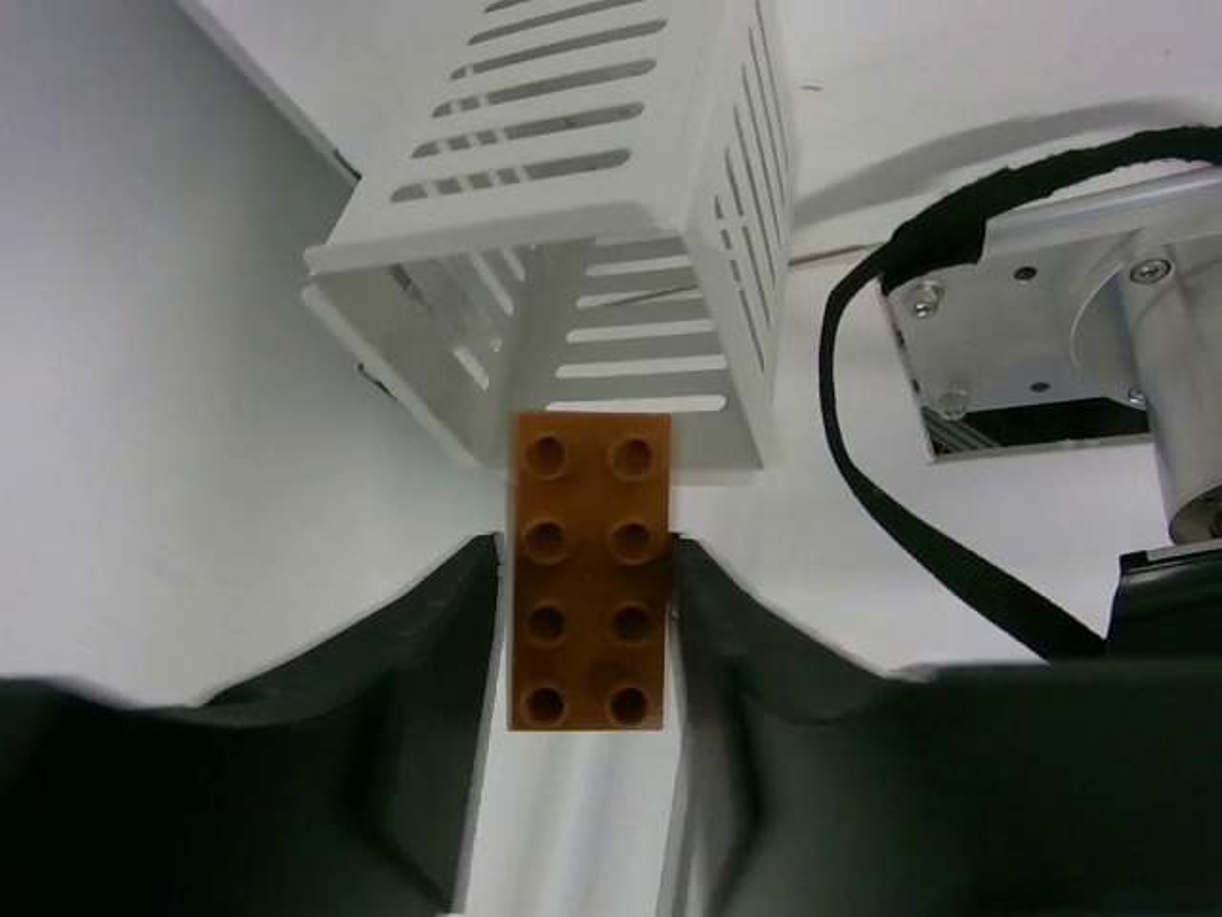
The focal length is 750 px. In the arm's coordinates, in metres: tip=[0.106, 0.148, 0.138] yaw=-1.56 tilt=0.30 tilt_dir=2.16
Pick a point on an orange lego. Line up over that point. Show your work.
Orange lego: pixel (592, 472)
Where the gripper would land: (584, 552)
Error right in the image ~ 0.000 m
Error up in the image ~ 0.019 m
Image right, in the arm's axes = (cos(yaw), sin(yaw)) = (cos(-1.56), sin(-1.56)) = (0.011, -1.000)
Image up, in the arm's axes = (-sin(yaw), cos(yaw)) = (1.000, 0.011)
Move = error right * image right + error up * image up = 0.000 * (0.011, -1.000) + 0.019 * (1.000, 0.011) = (0.019, 0.000) m
Target = tip + move = (0.106, 0.148) + (0.019, 0.000) = (0.125, 0.148) m
Distance to move = sqrt(0.019**2 + 0.000**2) = 0.019 m
Lined up before moving (within 0.02 m)? 0.019 < 0.02, so yes
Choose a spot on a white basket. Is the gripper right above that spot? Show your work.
White basket: pixel (596, 157)
Where the gripper would land: (584, 552)
Error right in the image ~ -0.009 m
Error up in the image ~ 0.054 m
Image right, in the arm's axes = (cos(yaw), sin(yaw)) = (cos(-1.56), sin(-1.56)) = (0.011, -1.000)
Image up, in the arm's axes = (-sin(yaw), cos(yaw)) = (1.000, 0.011)
Move = error right * image right + error up * image up = -0.009 * (0.011, -1.000) + 0.054 * (1.000, 0.011) = (0.054, 0.010) m
Target = tip + move = (0.106, 0.148) + (0.054, 0.010) = (0.160, 0.158) m
Distance to move = sqrt(0.054**2 + 0.010**2) = 0.055 m
Lined up (within 0.02 m)? 0.055 >= 0.02, so no
